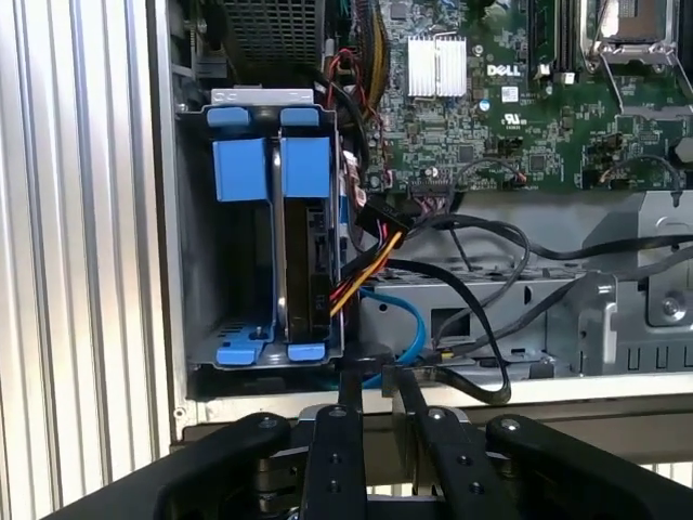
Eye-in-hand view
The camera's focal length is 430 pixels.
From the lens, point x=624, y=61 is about 324 mm away.
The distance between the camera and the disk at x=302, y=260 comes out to 196 mm.
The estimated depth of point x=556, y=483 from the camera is 94 mm.
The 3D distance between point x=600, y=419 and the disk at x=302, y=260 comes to 155 mm.
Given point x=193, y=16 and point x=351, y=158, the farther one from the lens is point x=351, y=158.
